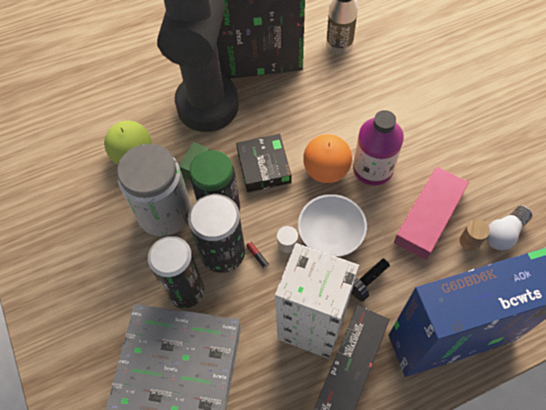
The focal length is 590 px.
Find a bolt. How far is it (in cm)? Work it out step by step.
Position in the image: (368, 279)
Edge pixels: (355, 297), (380, 260)
Size in pixels = sqrt((380 - 355)**2 + (297 - 260)**2) = 45 px
True size ~ 6.3 cm
Distance = focal length * true size / size in pixels = 590 * 6.3 / 45 = 82.6 cm
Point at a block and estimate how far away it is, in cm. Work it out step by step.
Position in the image: (431, 213)
Edge pixels: (415, 203), (447, 221)
Size in pixels = sqrt((447 - 415)**2 + (221 - 203)**2) = 37 px
True size ~ 5.1 cm
Distance = focal length * true size / size in pixels = 590 * 5.1 / 37 = 81.3 cm
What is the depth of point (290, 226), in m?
0.842
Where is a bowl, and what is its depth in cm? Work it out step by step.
Position in the image: (332, 225)
Edge pixels: (300, 213), (365, 235)
Size in pixels = sqrt((365 - 300)**2 + (235 - 213)**2) = 69 px
True size ~ 9.8 cm
Distance = focal length * true size / size in pixels = 590 * 9.8 / 69 = 83.8 cm
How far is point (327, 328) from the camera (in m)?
0.666
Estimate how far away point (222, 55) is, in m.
0.952
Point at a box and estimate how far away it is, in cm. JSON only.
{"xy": [470, 313], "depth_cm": 61.0}
